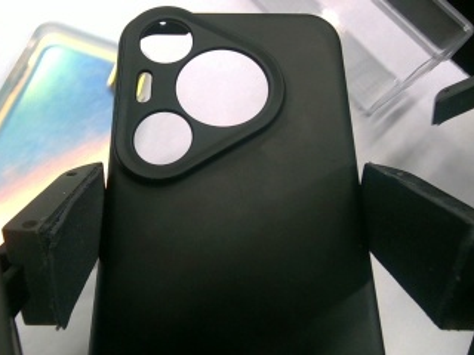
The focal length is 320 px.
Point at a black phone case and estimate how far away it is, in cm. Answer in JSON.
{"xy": [234, 266], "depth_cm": 8.7}
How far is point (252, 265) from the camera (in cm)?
8.7
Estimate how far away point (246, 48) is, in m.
0.100
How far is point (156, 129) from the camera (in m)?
0.207
